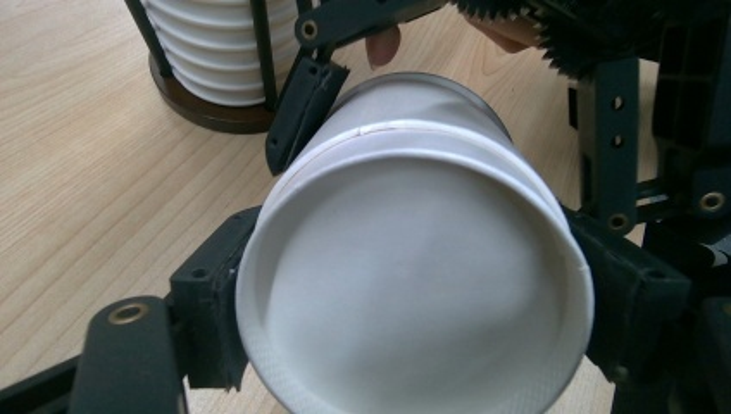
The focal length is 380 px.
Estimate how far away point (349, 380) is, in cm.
7.4
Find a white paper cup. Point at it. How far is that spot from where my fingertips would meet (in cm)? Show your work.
Where the fingertips would meet: at (397, 231), depth ~ 11.4 cm
White paper cup: at (414, 302), depth ~ 6.8 cm
Ahead = object depth - fingertip depth = 6.8 - 11.4 = -4.6 cm
Right of the fingertips ~ -0.1 cm
Down from the fingertips ~ 1.0 cm
Total distance = sqrt(ahead**2 + right**2 + down**2) = sqrt((-4.6)**2 + (-0.1)**2 + 1.0**2) = 4.7 cm
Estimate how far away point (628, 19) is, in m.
0.083
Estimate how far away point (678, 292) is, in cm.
6.2
